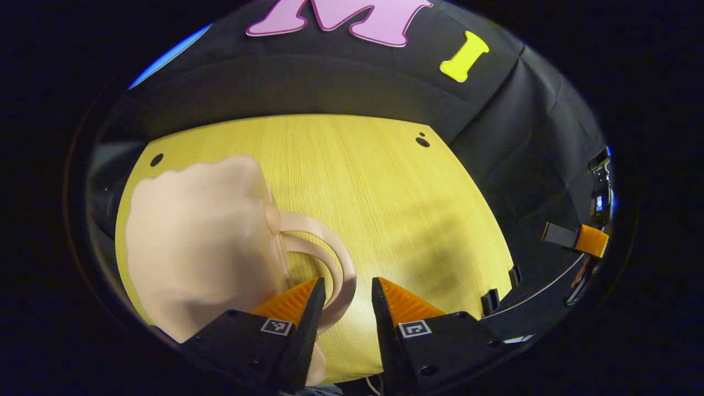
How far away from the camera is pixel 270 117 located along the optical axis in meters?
0.424

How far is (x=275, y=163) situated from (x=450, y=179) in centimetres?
48.7

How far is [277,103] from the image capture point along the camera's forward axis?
0.383 metres

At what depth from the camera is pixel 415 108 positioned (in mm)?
508

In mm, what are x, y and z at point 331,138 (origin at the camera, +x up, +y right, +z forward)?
(187, -63, 441)

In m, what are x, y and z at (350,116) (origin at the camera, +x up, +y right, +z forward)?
(0.309, -0.019, 0.510)

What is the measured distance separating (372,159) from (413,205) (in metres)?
0.168

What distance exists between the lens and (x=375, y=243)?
33.0cm

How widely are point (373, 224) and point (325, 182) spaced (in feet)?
0.466

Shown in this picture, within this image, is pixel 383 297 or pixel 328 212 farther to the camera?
pixel 328 212

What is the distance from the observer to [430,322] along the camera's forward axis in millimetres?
67

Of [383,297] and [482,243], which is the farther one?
[482,243]

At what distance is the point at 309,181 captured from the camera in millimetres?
364

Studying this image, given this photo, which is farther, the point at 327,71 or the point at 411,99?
the point at 411,99

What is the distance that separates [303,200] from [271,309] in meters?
0.272

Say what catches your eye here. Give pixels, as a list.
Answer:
- pale pink suitcase (198,242)

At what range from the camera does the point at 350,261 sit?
18.1cm

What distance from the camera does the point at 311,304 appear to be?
0.311 feet
